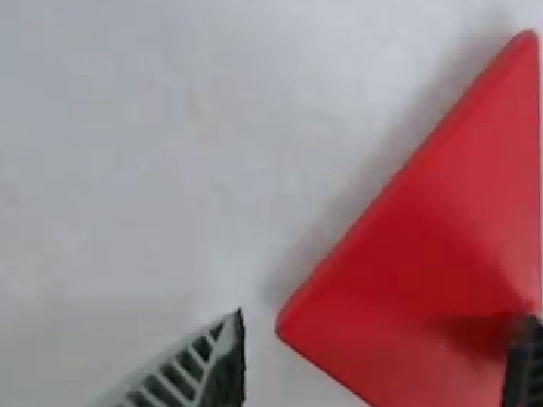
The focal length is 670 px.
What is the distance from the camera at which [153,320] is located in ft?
0.43

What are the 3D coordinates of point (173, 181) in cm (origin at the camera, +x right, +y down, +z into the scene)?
(-1.8, -0.4, 12.2)

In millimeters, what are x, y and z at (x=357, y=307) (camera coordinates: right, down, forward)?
(15, 19, 120)

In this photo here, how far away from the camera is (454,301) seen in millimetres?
119

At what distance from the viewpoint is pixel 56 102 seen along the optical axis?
119 mm

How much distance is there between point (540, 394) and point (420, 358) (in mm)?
26

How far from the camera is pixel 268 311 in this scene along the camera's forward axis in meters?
0.13

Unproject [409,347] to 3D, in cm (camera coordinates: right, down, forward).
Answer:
(2.5, 2.6, 12.2)

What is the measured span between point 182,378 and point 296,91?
0.168 ft

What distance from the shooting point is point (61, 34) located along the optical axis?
4.55 inches

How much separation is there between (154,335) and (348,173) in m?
0.05

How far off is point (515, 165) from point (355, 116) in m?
0.03

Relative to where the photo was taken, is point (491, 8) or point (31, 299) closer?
point (491, 8)

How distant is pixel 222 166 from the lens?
12.0 cm

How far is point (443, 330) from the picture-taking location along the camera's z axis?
12.1cm

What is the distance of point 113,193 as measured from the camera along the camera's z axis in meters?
0.12

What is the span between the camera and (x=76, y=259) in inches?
5.06

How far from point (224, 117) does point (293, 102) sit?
0.01 metres

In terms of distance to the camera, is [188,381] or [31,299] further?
[31,299]
